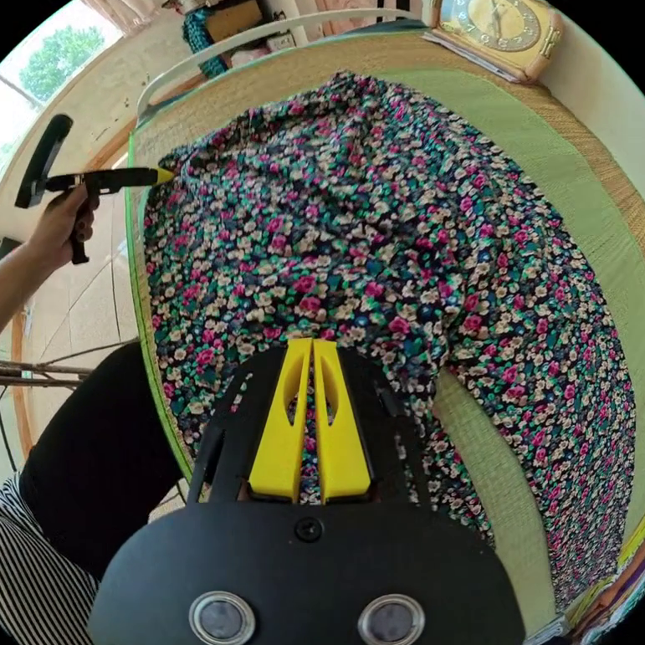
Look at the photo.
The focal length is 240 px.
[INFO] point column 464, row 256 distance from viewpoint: 16 centimeters
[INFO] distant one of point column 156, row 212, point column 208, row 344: point column 156, row 212
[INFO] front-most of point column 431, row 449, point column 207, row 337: point column 431, row 449
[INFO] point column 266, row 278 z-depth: 18 centimeters
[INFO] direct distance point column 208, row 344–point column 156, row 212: 18 centimeters
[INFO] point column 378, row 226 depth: 17 centimeters
